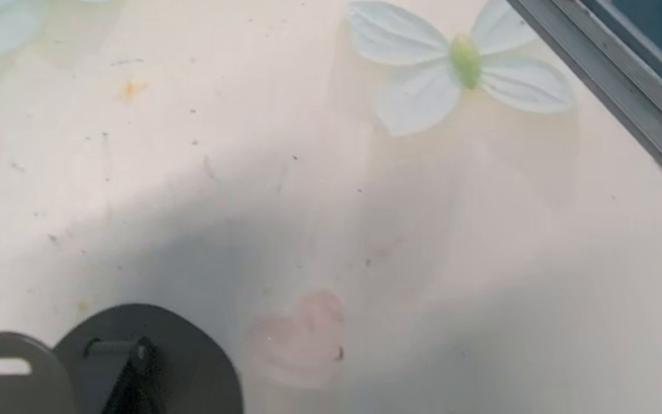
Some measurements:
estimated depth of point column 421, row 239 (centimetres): 21.2
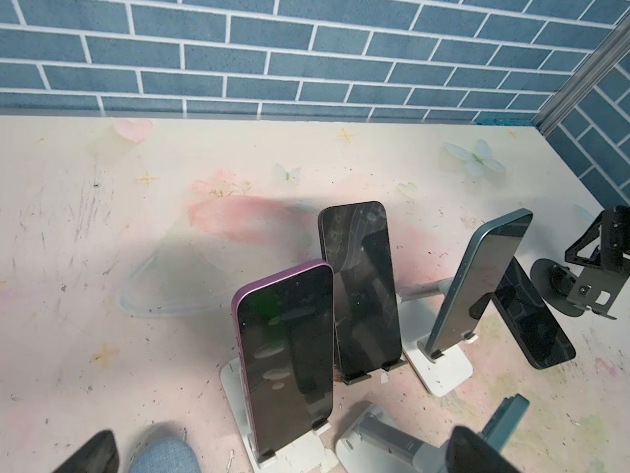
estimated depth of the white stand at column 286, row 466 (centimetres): 29.2
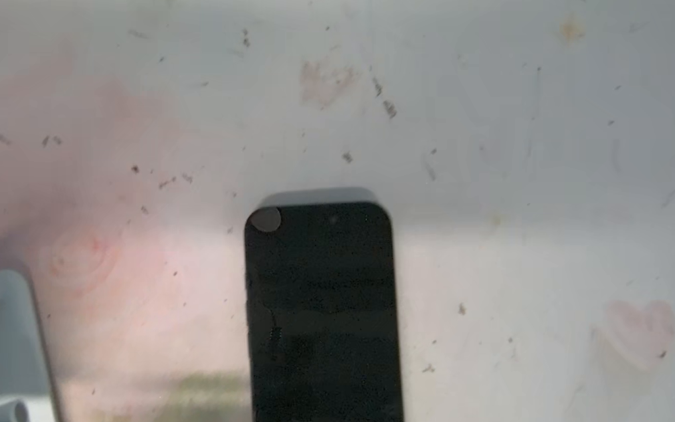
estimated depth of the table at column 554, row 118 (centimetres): 27.0
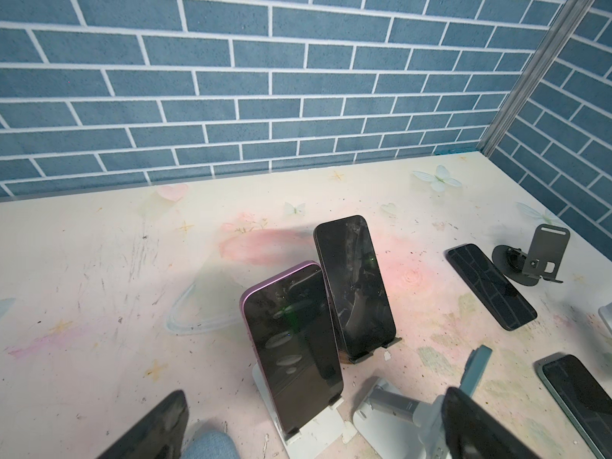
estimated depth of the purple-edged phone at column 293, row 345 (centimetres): 21.0
